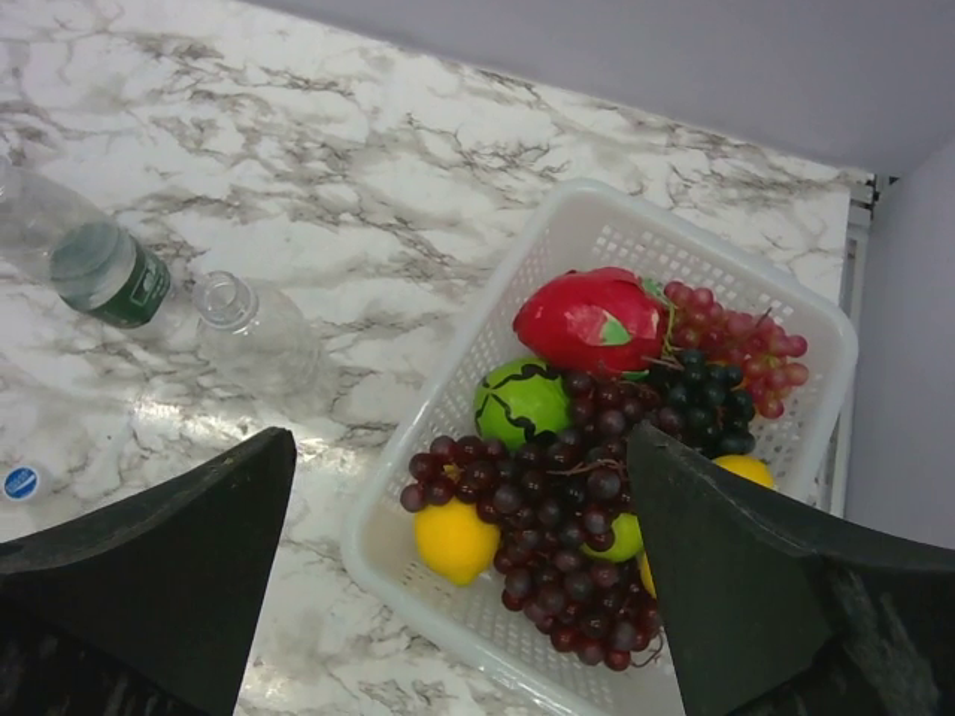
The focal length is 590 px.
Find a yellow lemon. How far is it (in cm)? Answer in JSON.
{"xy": [455, 543], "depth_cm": 41.0}
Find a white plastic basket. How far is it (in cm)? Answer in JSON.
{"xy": [588, 227], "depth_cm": 48.7}
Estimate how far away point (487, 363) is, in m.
0.462
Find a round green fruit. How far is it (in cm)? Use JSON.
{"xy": [523, 402], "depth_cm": 42.7}
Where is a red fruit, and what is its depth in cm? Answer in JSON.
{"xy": [591, 321], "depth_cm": 43.7}
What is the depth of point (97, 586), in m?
0.073
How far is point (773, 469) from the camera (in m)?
0.428
